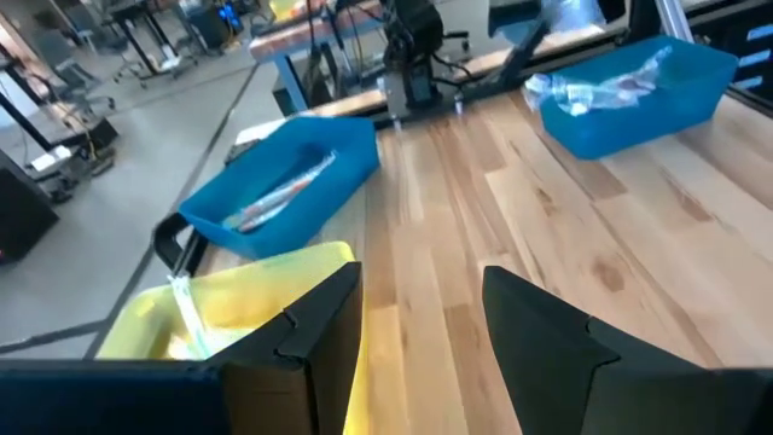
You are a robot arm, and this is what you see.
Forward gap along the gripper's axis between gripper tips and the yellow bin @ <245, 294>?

In the gripper's forward direction, the gap from the tips to the yellow bin @ <245, 294> measures 278 millimetres.

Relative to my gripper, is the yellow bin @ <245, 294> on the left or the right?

Horizontally, the yellow bin @ <245, 294> is offset from the gripper to the left.

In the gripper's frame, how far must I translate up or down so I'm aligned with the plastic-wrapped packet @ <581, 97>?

The up/down offset of the plastic-wrapped packet @ <581, 97> from the tool axis, in gripper coordinates, is 37 millimetres up.

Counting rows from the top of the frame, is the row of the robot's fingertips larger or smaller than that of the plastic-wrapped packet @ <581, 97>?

The row number is larger for the robot's fingertips.

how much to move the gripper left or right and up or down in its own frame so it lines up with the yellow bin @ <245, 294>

In gripper coordinates, pointing the fingers straight at the yellow bin @ <245, 294> calls for a shift of 168 millimetres to the left and 166 millimetres down.

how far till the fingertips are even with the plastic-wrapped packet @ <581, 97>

Measured along the approach axis, the fingertips are short of the plastic-wrapped packet @ <581, 97> by 359 millimetres.

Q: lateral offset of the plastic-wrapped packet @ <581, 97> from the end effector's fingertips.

Laterally, the plastic-wrapped packet @ <581, 97> lies away from the gripper tips by 203 millimetres to the right.

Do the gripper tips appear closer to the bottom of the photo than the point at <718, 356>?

No.

